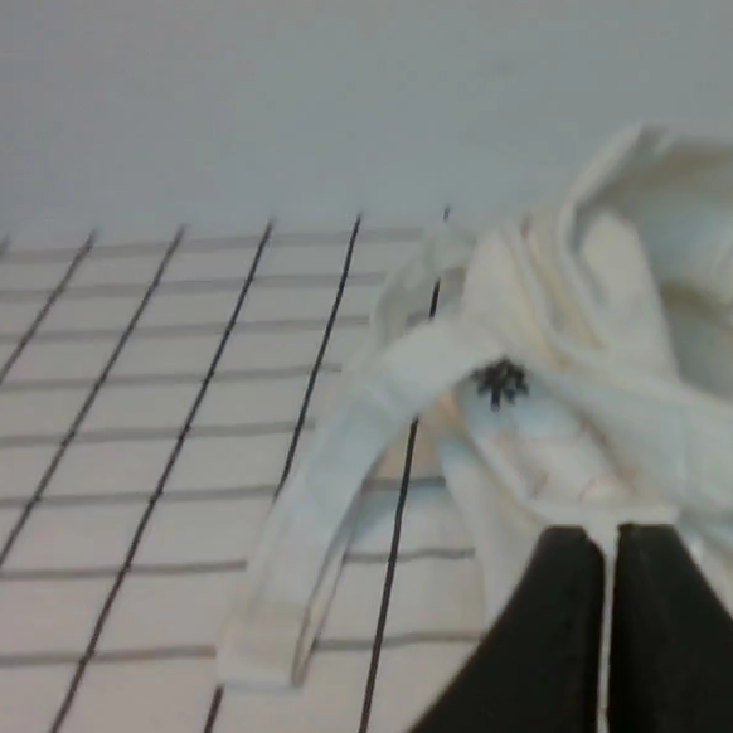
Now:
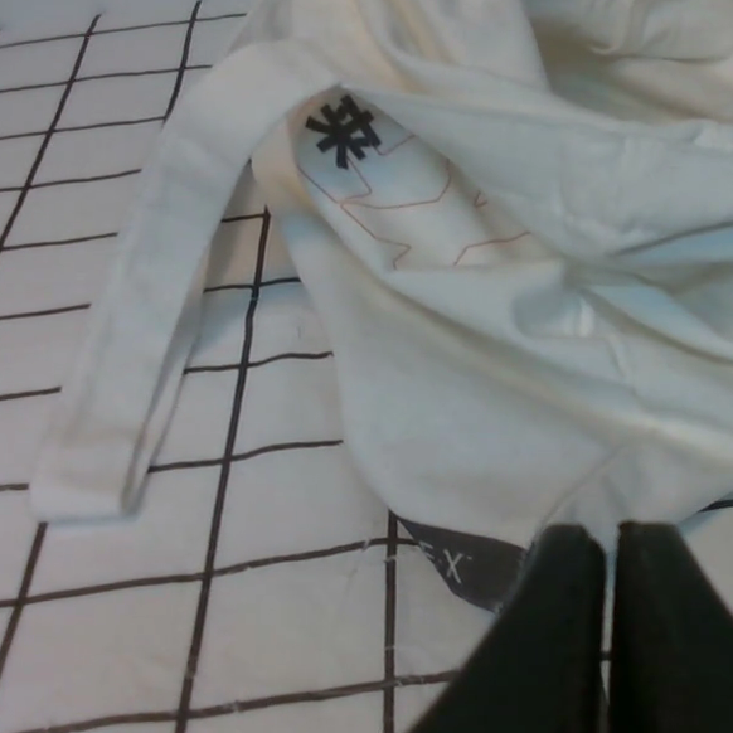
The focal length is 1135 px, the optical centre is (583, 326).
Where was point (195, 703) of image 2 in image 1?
out of view
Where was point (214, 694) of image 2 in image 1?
out of view
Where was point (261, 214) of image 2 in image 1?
[411, 420]
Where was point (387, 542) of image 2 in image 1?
out of view
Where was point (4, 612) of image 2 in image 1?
out of view
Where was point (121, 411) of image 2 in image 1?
[290, 593]
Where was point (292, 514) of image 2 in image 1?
hidden
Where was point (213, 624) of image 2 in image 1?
out of view
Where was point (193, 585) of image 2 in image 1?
out of view
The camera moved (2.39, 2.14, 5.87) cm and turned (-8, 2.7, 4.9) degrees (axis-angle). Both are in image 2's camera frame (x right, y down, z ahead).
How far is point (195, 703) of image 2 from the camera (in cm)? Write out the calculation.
Same point in image 1: out of view, so can't triangulate
Estimated depth ≈ 26.9 cm
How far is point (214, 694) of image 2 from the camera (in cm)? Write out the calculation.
Same point in image 1: out of view, so can't triangulate
Estimated depth ≈ 27.1 cm
